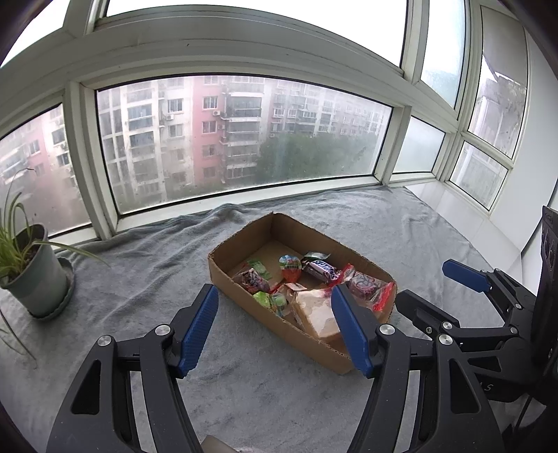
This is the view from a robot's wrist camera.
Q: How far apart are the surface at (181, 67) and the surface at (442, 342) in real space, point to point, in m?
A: 0.428 metres
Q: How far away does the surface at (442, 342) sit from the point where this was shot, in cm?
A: 6.1 centimetres
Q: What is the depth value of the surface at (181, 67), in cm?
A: 24.8 centimetres
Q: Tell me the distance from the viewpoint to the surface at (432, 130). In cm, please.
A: 77.7 centimetres
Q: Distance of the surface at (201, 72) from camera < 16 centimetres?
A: nope
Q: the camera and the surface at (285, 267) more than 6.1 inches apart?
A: yep
